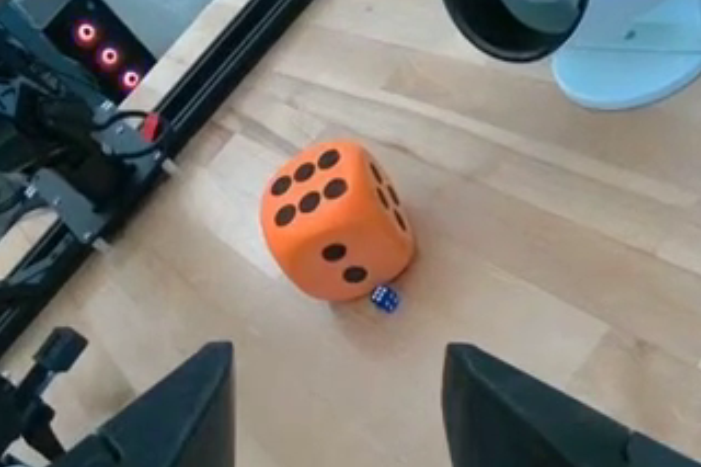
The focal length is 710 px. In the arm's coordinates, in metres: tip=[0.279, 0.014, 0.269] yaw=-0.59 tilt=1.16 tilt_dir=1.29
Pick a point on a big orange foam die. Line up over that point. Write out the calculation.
Big orange foam die: at (336, 224)
Spot straight below the gripper: below the picture
Error right in the picture ≈ -0.116 m
Error up in the picture ≈ 0.246 m
Picture right, in the arm's axes = (cos(yaw), sin(yaw)) = (cos(-0.59), sin(-0.59)) = (0.831, -0.556)
Picture up, in the arm's axes = (-sin(yaw), cos(yaw)) = (0.556, 0.831)
Move = error right × picture right + error up × picture up = -0.116 × (0.831, -0.556) + 0.246 × (0.556, 0.831) = (0.040, 0.269) m
Goal = tip + move = (0.279, 0.014) + (0.040, 0.269) = (0.319, 0.283) m
Length of the move = √(0.040² + 0.269²) = 0.272 m
Lined up to begin with (within 0.02 m)? 0.272 ≥ 0.02, so no
